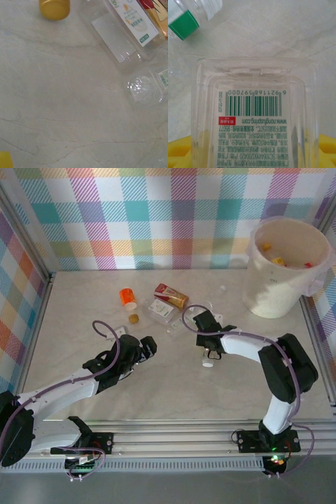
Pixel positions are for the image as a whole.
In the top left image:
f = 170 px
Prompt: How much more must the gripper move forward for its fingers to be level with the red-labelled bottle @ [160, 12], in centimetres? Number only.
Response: 24.8

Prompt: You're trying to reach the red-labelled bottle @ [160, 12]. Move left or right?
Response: right

